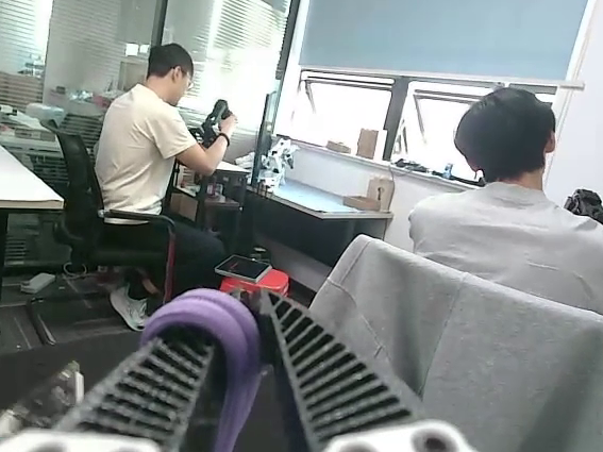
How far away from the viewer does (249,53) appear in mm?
3273

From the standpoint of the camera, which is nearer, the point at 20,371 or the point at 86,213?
the point at 20,371

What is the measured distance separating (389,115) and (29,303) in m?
2.187

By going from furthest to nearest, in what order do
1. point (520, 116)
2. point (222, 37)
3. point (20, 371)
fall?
1. point (222, 37)
2. point (520, 116)
3. point (20, 371)

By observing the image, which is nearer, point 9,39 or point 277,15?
point 9,39

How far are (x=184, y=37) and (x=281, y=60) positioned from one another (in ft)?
2.331

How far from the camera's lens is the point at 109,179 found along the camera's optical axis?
6.745ft

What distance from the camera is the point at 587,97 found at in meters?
2.107

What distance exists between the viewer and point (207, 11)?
3031mm

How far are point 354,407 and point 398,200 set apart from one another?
281.6 cm

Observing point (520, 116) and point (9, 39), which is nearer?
point (520, 116)

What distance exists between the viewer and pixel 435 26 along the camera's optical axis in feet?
8.693

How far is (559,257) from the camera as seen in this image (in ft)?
2.890

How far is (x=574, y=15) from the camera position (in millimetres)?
2147

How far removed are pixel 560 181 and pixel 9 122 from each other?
2725mm

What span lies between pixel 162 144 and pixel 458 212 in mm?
1412

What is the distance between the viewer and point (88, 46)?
2603mm

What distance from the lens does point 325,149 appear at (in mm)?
3253

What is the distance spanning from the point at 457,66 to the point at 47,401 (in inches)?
99.66

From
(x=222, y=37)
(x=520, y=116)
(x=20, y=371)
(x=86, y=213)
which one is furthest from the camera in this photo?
(x=222, y=37)

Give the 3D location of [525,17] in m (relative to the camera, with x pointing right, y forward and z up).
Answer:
(1.078, 2.301, 1.002)

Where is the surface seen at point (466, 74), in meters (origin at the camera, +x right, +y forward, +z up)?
(0.869, 2.526, 0.797)

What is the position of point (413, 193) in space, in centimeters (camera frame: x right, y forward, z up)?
(64.6, 277.4, 19.1)
